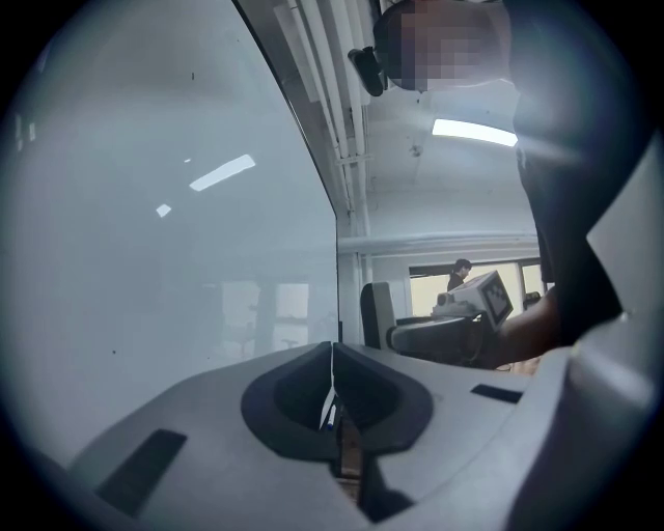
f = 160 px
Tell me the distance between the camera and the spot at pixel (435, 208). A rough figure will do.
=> about 237 centimeters
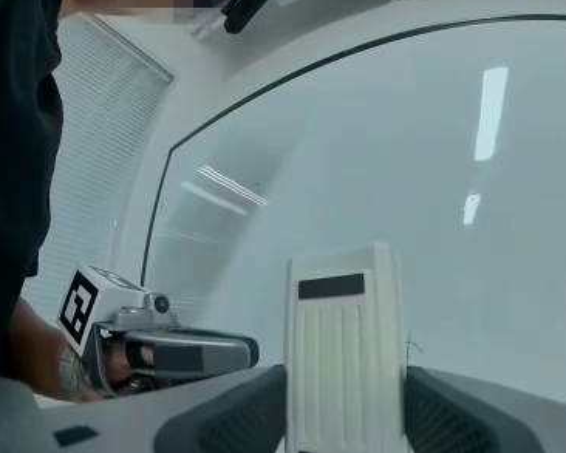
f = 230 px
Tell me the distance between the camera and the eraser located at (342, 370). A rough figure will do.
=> about 9 centimeters
